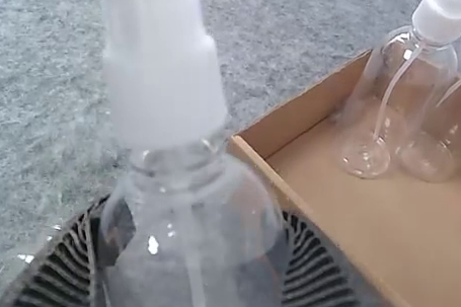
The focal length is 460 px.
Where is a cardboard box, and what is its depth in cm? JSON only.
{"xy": [397, 225], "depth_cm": 27.8}
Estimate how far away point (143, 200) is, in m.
0.108
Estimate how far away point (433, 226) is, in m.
0.279
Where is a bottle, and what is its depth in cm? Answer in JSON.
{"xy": [411, 66], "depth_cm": 23.8}
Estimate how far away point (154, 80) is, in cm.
9.6
